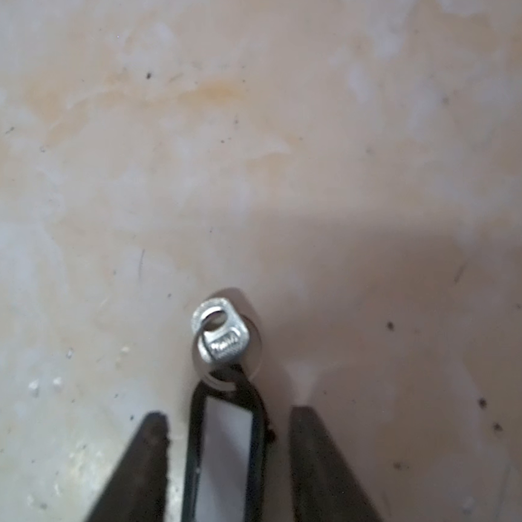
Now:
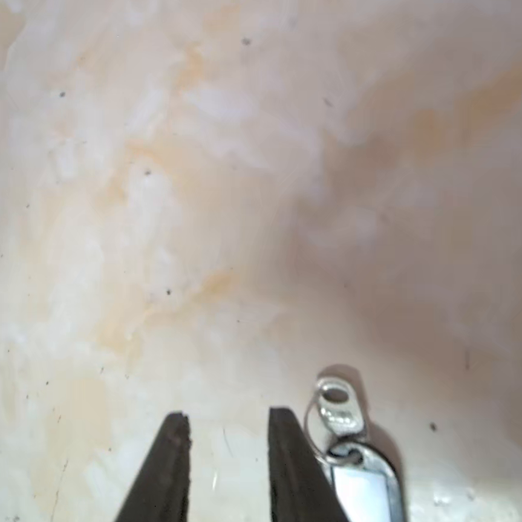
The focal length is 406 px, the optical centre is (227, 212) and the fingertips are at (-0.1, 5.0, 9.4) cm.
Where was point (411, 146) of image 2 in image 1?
[511, 41]
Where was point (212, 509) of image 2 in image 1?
[84, 333]
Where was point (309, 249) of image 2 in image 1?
[348, 98]
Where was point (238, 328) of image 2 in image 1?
[218, 149]
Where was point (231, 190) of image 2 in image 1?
out of view
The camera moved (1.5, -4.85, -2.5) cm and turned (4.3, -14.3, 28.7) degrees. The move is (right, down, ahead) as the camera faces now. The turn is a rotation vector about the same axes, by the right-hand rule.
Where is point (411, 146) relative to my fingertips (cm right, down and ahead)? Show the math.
Same point in image 1: (511, 41)
Lens distortion: small
With the camera's turn undone = (511, 41) rotated by (-4.3, 14.3, -28.7) degrees = (531, -113)
Disparity in y = -113 - 146 = -259 px
Pixels from centre = -113 - 212 = -325 px
Depth = (focal length * move down - pixels from centre * move ahead) / disparity = (406 * (-4.85) - (-325) * (-2.5)) / (-259) = (-1969.1 - 812.5) / (-259) = -2781.6 / (-259) = 10.7 cm
Right of the camera = (x - centre x) * depth / focal length = (411 - 227) * 10.7 / 406 = 4.8 cm
Down from the camera = (y - centre y) * depth / focal length = (146 - 212) * 10.7 / 406 = -1.7 cm
From the fingertips = (right, down, depth) - fingertips = (4.8, -1.7, 10.7) - (-0.1, 5.0, 9.4) = (4.9, -6.7, 1.3) cm
If I closed now, would that point be between the fingertips? no
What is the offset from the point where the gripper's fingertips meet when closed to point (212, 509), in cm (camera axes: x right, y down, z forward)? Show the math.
Same point in image 1: (84, 333)
Lens distortion: small, but non-square pixels can throw off triangulation
Depth by eye ≈ 14.3 cm
Right of the camera ≈ -0.6 cm
Down from the camera ≈ 9.8 cm
From the fingertips = (right, down, depth) - fingertips = (-0.6, 9.8, 14.3) - (-0.1, 5.0, 9.4) = (-0.5, 4.8, 4.9) cm
If I closed now, would that point be between the fingertips? no
